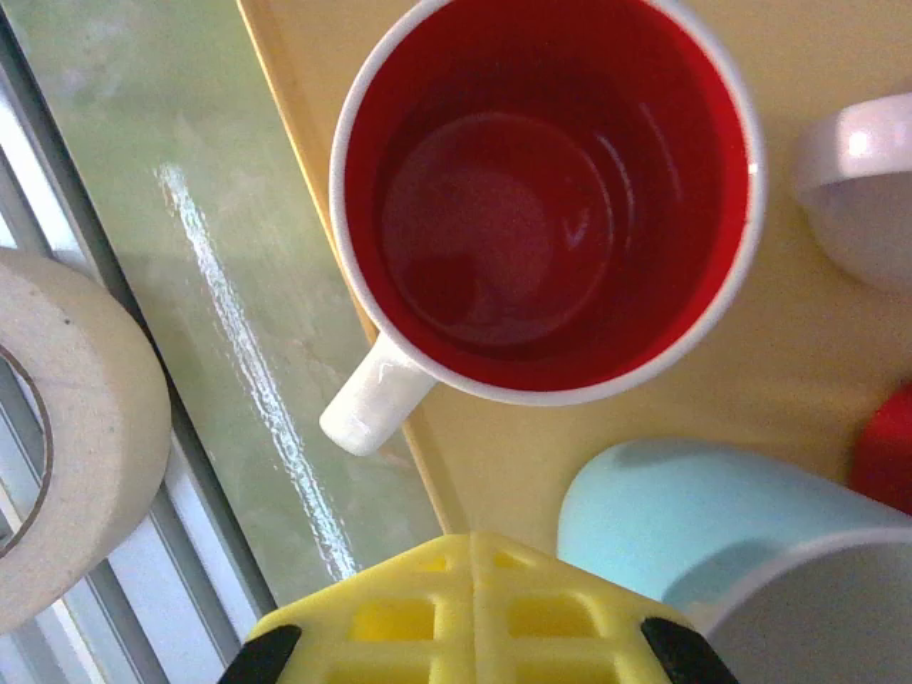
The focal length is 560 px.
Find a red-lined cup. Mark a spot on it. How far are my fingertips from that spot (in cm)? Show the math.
Where the fingertips would meet: pixel (470, 560), depth ≈ 9.3 cm
Red-lined cup: pixel (549, 181), depth ≈ 17.7 cm
Ahead = object depth - fingertip depth = 17.7 - 9.3 = 8.4 cm
Right of the fingertips ≈ 2.7 cm
Down from the fingertips ≈ -8.8 cm
Straight-line distance = √(ahead² + right² + down²) = √(8.4² + 2.7² + (-8.8)²) = 12.5 cm
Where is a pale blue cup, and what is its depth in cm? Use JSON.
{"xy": [673, 519], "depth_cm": 12.1}
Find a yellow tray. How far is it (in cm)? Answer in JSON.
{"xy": [808, 349], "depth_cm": 19.5}
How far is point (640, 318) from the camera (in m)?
0.136
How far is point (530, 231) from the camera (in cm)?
17.9
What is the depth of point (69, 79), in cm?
17.5
